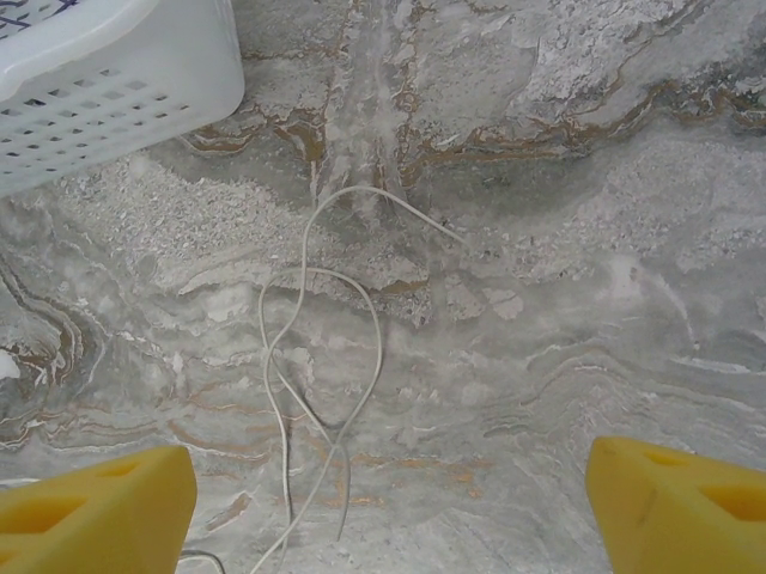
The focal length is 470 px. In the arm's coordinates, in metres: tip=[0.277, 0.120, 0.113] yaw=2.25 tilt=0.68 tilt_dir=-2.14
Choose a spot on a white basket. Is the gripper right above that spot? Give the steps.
White basket: pixel (104, 78)
Going straight down, the gripper lands at: (450, 423)
Offset right in the picture ≈ -0.103 m
Offset up in the picture ≈ 0.119 m
Picture right, in the arm's axes = (cos(yaw), sin(yaw)) = (cos(2.25), sin(2.25)) = (-0.628, 0.778)
Picture up, in the arm's axes = (-sin(yaw), cos(yaw)) = (-0.778, -0.628)
Move = offset right × picture right + offset up × picture up = -0.103 × (-0.628, 0.778) + 0.119 × (-0.778, -0.628) = (-0.028, -0.155) m
New position = tip + move = (0.277, 0.120) + (-0.028, -0.155) = (0.249, -0.035) m
Distance to move = √((-0.028)² + (-0.155)²) = 0.158 m
Lined up (within 0.02 m)? 0.158 ≥ 0.02, so no
